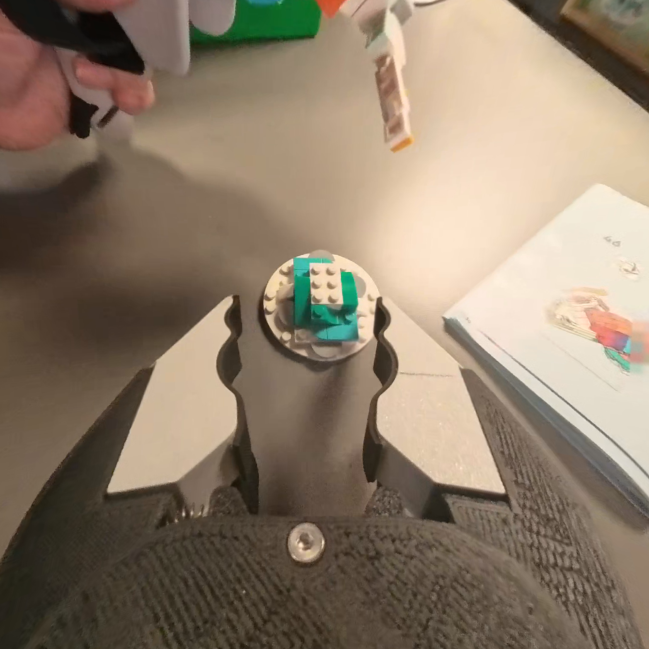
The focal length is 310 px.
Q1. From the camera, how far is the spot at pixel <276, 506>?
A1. 0.132 m.

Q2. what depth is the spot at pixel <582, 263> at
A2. 0.199 m.

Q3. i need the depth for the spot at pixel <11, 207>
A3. 0.172 m.

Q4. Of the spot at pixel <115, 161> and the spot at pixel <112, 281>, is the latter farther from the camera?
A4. No.

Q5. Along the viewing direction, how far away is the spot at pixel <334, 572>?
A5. 0.047 m.

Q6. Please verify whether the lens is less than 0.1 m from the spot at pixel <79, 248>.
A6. No.

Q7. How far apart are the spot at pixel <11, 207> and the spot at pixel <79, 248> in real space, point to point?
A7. 0.051 m.

